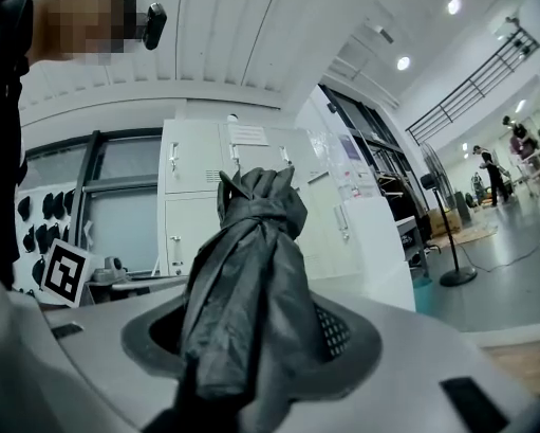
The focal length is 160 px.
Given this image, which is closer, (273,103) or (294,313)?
(294,313)

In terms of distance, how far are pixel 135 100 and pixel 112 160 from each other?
687mm

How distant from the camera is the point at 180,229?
0.54m

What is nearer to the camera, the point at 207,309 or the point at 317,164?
the point at 207,309

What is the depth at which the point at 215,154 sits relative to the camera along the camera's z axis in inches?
27.58

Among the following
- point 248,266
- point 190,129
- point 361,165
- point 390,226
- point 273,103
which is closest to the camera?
point 248,266

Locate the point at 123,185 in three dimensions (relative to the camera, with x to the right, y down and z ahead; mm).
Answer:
(-1413, -281, 1157)

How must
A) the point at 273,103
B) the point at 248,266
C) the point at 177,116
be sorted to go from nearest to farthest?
the point at 248,266
the point at 177,116
the point at 273,103

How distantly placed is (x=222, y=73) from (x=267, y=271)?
2.02 m

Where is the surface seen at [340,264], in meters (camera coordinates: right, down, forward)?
(0.271, 0.182, 0.583)

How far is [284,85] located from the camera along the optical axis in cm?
159.2

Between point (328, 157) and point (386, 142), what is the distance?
400.7cm

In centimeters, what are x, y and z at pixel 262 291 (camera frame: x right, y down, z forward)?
(-0.4, 4.1, 8.3)

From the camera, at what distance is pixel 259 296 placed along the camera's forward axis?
0.08 metres

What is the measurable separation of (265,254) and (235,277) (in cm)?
2.3

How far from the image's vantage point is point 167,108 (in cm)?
121.8

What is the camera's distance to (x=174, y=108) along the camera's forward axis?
1253 millimetres

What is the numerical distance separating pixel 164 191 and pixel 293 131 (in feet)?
2.83

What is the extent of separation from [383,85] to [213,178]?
629.6 centimetres

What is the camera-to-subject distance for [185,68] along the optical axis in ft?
3.56

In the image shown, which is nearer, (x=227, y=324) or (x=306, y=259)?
(x=227, y=324)

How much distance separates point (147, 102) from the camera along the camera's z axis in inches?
43.07

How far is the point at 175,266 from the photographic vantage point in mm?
499
